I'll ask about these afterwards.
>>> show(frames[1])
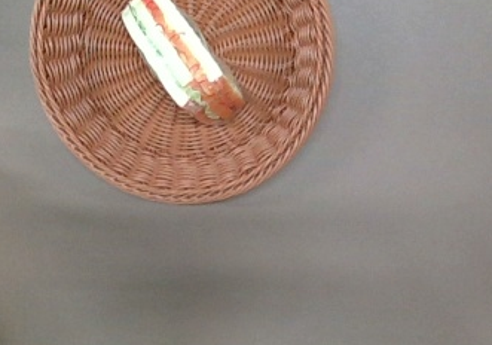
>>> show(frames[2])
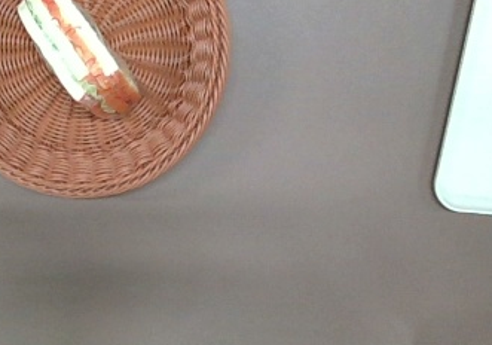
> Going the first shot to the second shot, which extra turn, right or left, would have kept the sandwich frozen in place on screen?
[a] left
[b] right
[a]
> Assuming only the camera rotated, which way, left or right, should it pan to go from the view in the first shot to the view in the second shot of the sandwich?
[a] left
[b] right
[b]
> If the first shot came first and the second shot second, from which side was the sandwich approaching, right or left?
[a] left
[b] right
[b]
